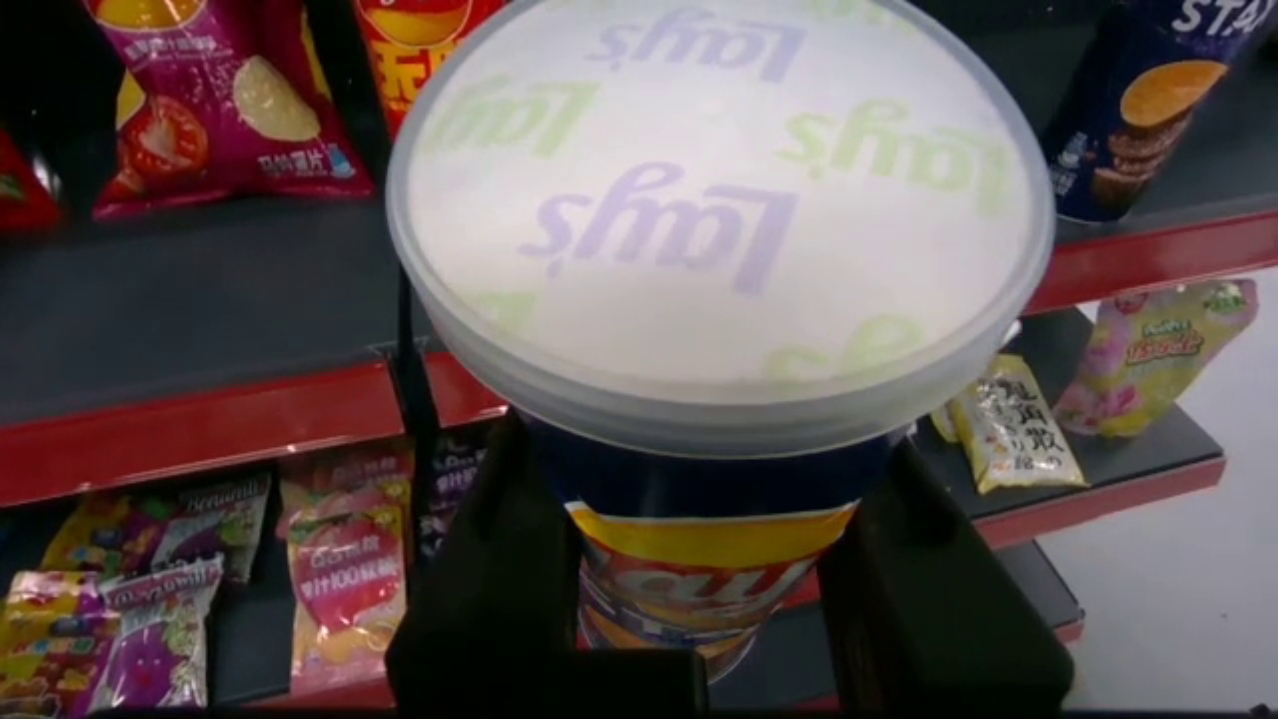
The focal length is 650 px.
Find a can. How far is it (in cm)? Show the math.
Position in the image: (1165, 46)
Edges: (1087, 51), (1189, 122)
Span in pixels = √((1189 − 1087)² + (122 − 51)²) = 124 px
Physical span ≈ 6.9 cm
Distance from the camera = focal length × physical span / span in pixels = 650 × 6.9 / 124 = 36.2 cm
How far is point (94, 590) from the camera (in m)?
0.641
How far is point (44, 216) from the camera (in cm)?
40.2
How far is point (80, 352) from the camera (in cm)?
32.2
